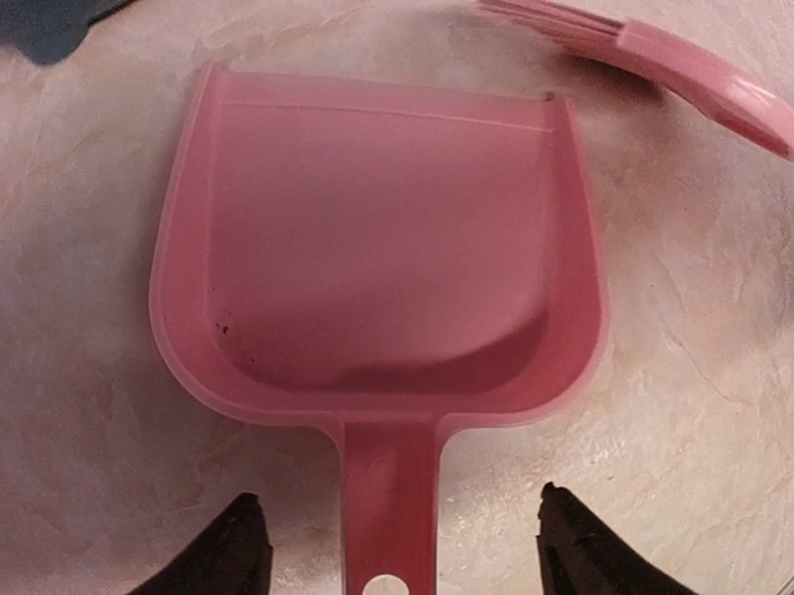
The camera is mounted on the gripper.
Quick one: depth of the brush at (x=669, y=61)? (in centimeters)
Estimated at 9.6 cm.

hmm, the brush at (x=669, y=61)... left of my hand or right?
That's right.

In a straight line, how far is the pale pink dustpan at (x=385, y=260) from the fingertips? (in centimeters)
Distance is 8.4 cm.

